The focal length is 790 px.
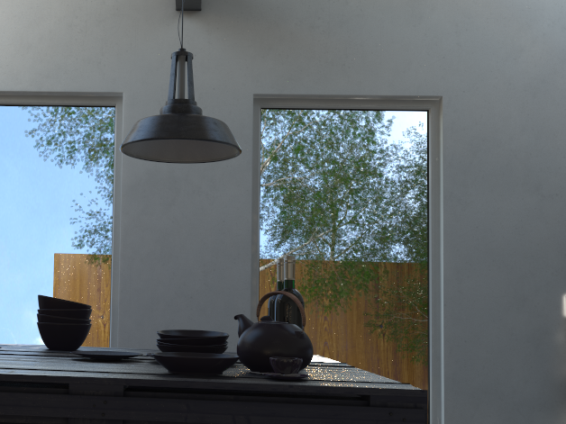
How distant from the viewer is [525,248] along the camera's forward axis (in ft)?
14.2

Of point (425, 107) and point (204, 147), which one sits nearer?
point (204, 147)

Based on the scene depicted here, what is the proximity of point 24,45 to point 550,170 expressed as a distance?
283cm

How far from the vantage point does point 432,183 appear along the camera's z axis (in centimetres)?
438

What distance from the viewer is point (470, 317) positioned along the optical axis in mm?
4252

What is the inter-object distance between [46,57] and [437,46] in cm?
208

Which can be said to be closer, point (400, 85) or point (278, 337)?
point (278, 337)

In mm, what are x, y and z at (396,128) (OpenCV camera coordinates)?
(589, -441, 4416)

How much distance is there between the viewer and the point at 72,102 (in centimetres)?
422

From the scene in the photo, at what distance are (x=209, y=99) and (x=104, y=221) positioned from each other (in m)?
0.87

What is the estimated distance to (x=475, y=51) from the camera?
14.6ft

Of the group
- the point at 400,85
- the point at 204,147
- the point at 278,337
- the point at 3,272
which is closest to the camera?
the point at 278,337

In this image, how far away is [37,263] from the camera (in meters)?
4.12

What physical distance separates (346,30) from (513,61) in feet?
2.85

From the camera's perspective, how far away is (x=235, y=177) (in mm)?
4212

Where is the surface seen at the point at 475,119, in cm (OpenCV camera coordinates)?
(98, -47, 439)

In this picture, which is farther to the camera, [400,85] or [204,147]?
[400,85]

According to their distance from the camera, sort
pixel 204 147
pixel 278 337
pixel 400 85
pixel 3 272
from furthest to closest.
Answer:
1. pixel 400 85
2. pixel 3 272
3. pixel 204 147
4. pixel 278 337

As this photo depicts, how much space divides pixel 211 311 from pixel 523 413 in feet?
5.39

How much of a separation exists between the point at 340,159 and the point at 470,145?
661 mm

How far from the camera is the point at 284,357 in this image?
6.67 feet

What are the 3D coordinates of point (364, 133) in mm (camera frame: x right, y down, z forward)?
(425, -414, 4394)

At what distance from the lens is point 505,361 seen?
4.24 m
